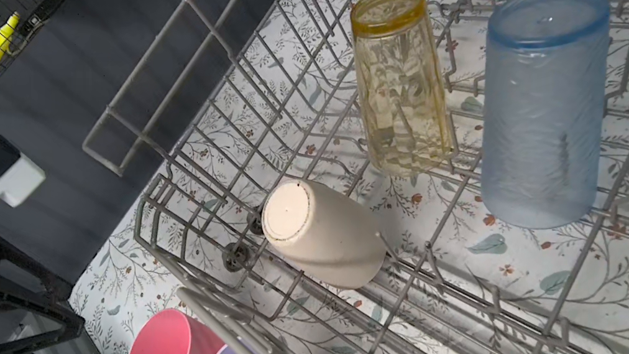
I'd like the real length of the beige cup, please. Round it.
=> It's 12 centimeters long.
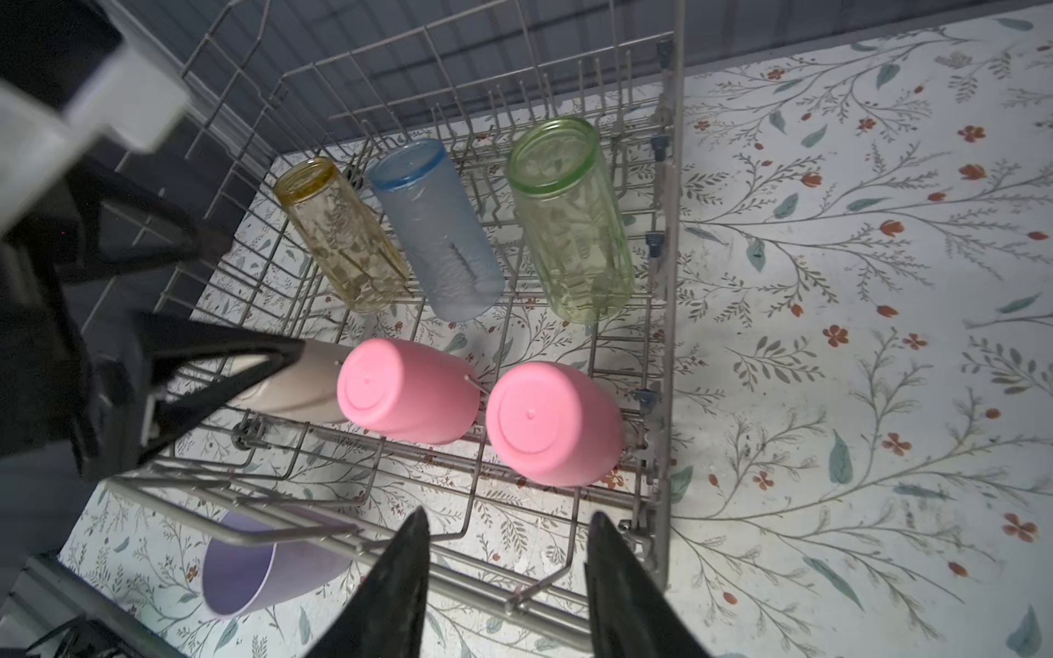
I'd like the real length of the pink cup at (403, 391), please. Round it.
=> It's 11 centimeters long.
